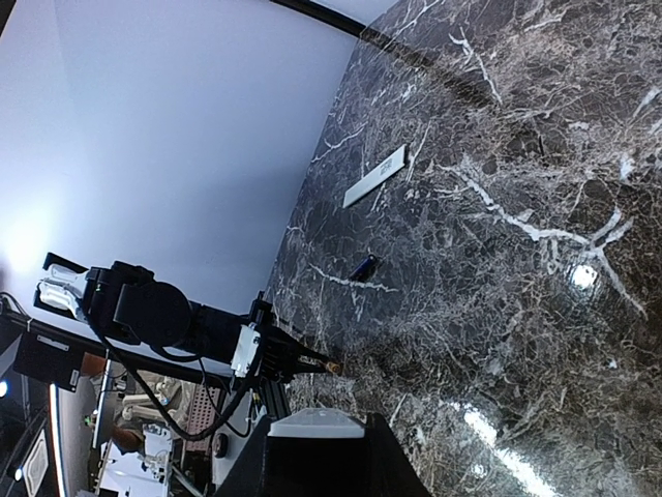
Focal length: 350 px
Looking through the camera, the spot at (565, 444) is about 5.0 inches away.
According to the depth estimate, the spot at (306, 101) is 31.9 inches from the camera.
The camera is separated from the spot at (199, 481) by 124.0 inches.
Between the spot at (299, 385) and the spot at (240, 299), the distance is 18.0 inches.
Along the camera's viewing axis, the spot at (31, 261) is 28.3 inches out.
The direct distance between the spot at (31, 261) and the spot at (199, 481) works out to 139.4 inches.
